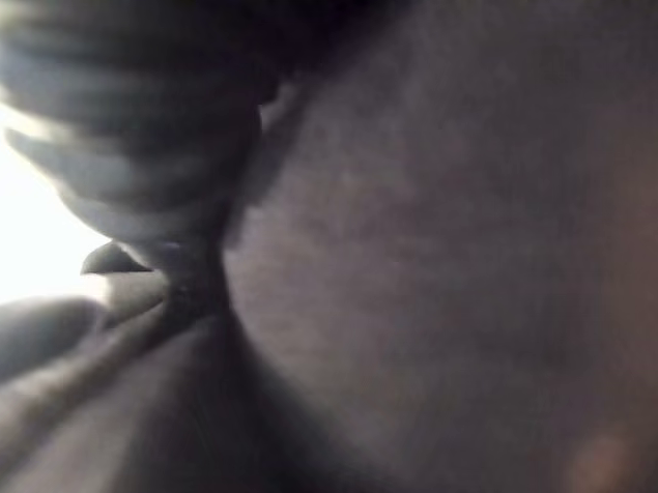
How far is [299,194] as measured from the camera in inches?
2.57

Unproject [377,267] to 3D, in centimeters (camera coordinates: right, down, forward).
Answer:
(0.9, 0.4, 6.1)

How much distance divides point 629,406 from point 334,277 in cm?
4.9

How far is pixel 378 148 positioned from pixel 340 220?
0.01 meters

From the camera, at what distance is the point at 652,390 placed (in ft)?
0.16

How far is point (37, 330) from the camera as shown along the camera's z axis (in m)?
0.06

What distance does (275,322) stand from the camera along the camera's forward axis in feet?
0.21

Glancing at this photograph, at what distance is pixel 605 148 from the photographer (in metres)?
0.05

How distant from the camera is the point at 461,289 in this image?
56 millimetres

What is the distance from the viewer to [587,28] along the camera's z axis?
0.04 meters

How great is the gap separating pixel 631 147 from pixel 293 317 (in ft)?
0.18

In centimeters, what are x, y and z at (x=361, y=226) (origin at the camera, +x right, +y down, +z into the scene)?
(0.6, -0.4, 6.3)

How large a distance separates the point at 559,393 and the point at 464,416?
0.04m

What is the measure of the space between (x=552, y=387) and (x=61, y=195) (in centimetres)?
9.7

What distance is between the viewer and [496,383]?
0.181 ft

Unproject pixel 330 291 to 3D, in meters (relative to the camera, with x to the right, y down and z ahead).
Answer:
(0.000, 0.009, 0.063)

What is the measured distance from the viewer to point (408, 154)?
58 mm

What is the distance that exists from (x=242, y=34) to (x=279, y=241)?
36 mm
